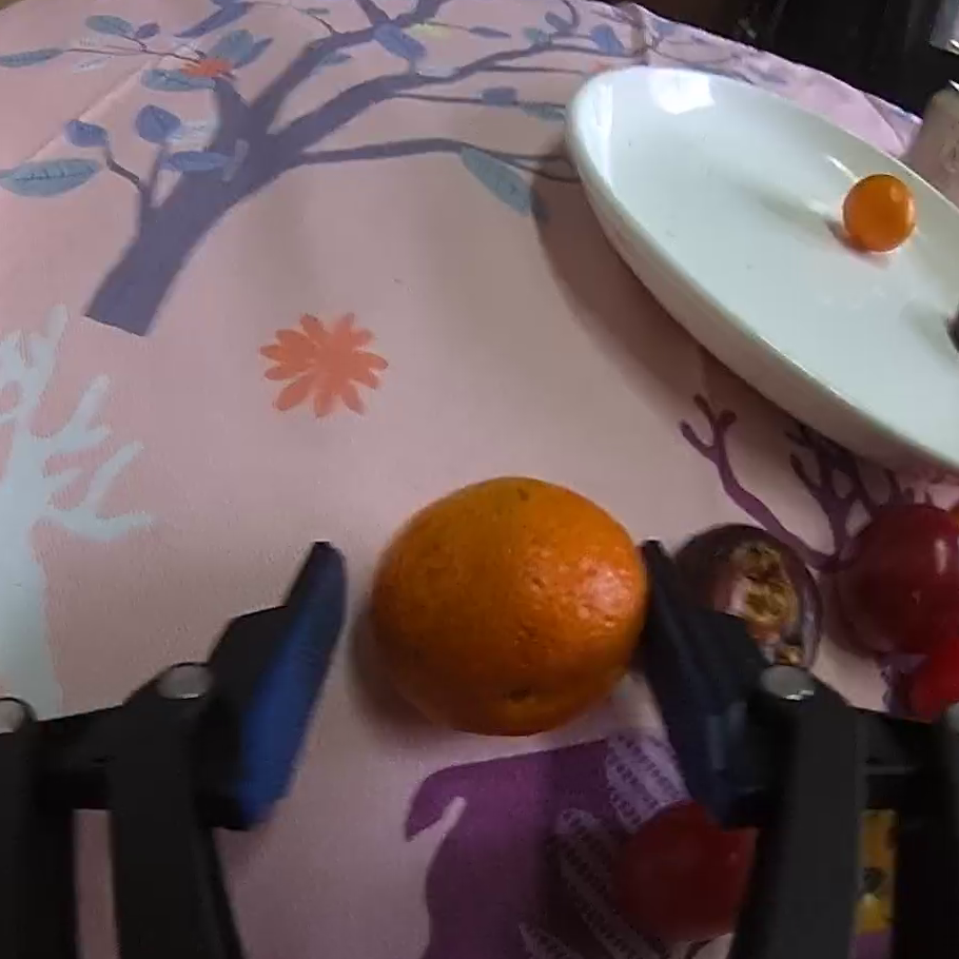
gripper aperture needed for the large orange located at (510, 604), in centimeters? 4.4 cm
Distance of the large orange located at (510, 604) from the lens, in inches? 3.6 in
